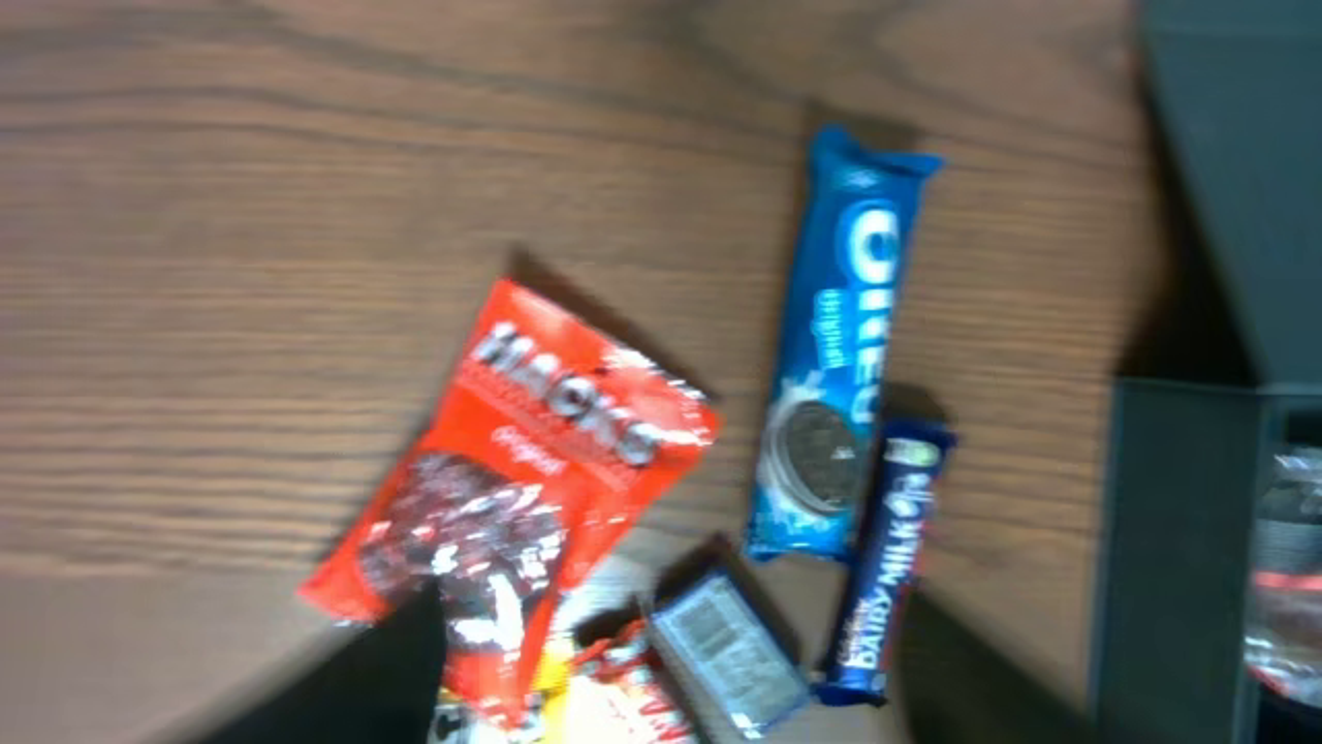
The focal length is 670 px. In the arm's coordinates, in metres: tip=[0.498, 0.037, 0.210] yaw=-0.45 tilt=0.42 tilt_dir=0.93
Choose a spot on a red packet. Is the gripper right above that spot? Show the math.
Red packet: pixel (571, 430)
Spot straight below the gripper: (626, 429)
Error right in the picture ≈ -0.024 m
Error up in the picture ≈ -0.001 m
Picture right, in the arm's axes = (cos(yaw), sin(yaw)) = (cos(-0.45), sin(-0.45)) = (0.900, -0.435)
Picture up, in the arm's axes = (-sin(yaw), cos(yaw)) = (0.435, 0.900)
Move = error right × picture right + error up × picture up = -0.024 × (0.900, -0.435) + (-0.001) × (0.435, 0.900) = (-0.022, 0.010) m
Goal = tip + move = (0.498, 0.037) + (-0.022, 0.010) = (0.476, 0.047) m
Length of the move = √((-0.022)² + 0.010²) = 0.024 m
Lined up (within 0.02 m)? 0.024 ≥ 0.02, so no
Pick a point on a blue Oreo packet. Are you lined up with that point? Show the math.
Blue Oreo packet: pixel (864, 189)
Spot straight below the gripper: (626, 429)
Error right in the picture ≈ 0.094 m
Error up in the picture ≈ 0.100 m
Picture right, in the arm's axes = (cos(yaw), sin(yaw)) = (cos(-0.45), sin(-0.45)) = (0.900, -0.435)
Picture up, in the arm's axes = (-sin(yaw), cos(yaw)) = (0.435, 0.900)
Move = error right × picture right + error up × picture up = 0.094 × (0.900, -0.435) + 0.100 × (0.435, 0.900) = (0.128, 0.049) m
Goal = tip + move = (0.498, 0.037) + (0.128, 0.049) = (0.626, 0.086) m
Length of the move = √(0.128² + 0.049²) = 0.137 m
Lined up (within 0.02 m)? 0.137 ≥ 0.02, so no
